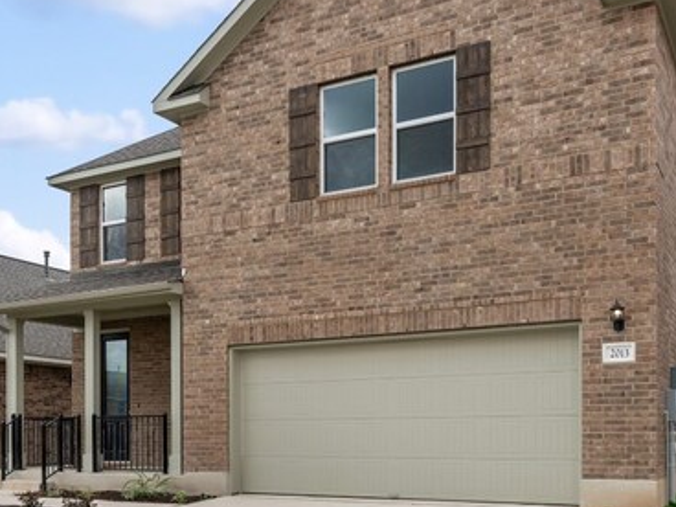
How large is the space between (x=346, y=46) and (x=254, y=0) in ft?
5.70

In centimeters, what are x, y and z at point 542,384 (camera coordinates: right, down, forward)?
(255, 163, 1341)

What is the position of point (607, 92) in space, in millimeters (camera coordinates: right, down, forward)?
(3262, -1948, 12911)

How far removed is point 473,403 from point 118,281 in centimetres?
779

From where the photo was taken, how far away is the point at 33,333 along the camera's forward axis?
26.3 meters

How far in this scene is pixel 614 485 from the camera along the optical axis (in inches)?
494

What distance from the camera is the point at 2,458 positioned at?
19.1m

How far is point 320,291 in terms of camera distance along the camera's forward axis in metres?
15.2

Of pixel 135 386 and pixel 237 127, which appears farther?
pixel 135 386

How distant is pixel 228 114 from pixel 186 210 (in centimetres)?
165

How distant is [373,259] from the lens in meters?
14.7

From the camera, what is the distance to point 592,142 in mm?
13000

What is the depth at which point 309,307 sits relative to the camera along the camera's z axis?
15.2 m

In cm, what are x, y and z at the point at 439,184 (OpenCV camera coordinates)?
(135, -91, 1413)

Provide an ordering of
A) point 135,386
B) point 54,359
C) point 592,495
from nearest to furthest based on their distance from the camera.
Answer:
point 592,495 < point 135,386 < point 54,359

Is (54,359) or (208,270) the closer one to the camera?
(208,270)

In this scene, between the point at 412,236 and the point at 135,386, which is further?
the point at 135,386

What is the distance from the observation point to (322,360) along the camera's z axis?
50.4ft

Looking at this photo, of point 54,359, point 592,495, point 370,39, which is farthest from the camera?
point 54,359

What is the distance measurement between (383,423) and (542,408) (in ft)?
7.82

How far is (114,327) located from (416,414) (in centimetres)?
834

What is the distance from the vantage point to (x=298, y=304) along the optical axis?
15.4 m

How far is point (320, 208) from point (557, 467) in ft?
15.8
